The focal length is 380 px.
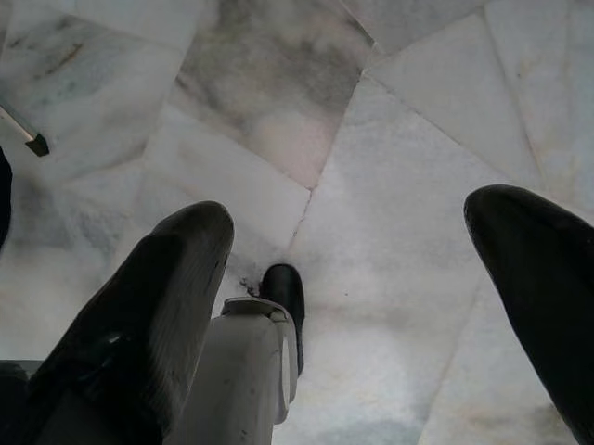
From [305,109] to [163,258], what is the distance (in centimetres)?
61.7

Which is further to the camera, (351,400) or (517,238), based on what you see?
(351,400)

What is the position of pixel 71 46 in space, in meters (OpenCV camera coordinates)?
(-0.407, -0.311, 0.680)

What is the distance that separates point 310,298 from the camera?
636 mm

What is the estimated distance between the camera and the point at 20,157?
2.200 ft

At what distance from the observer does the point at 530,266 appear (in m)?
0.075

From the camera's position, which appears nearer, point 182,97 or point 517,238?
point 517,238

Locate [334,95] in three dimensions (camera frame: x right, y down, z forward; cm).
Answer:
(6.7, -21.3, 65.2)

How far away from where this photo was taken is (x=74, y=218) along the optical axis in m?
0.661

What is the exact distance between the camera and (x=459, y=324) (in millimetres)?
626

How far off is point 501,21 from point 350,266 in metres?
0.503

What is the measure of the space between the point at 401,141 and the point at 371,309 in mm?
290

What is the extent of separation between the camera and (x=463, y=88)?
0.647 meters

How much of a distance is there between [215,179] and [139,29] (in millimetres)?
310

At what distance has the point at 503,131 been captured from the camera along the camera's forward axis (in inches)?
25.21

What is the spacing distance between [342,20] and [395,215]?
1.165ft

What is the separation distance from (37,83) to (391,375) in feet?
2.649

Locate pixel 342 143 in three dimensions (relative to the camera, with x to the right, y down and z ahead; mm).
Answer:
(81, -128, 647)

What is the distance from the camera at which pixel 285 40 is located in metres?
0.661

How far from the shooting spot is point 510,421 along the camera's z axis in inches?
24.40
